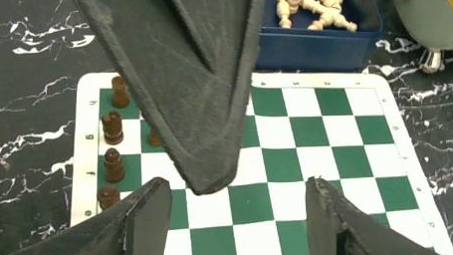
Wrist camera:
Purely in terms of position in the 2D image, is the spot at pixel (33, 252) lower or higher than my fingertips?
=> Lower
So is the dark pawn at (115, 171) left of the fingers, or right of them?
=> left
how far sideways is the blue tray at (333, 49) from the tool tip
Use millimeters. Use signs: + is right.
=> 91
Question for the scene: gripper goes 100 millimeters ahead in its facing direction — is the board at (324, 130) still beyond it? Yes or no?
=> Yes
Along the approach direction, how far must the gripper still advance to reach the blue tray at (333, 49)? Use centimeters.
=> 28.3
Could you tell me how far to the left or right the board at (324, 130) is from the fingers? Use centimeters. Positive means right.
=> 7.8
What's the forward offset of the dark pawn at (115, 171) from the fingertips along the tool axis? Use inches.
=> 5.0
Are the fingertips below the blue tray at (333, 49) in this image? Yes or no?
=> Yes
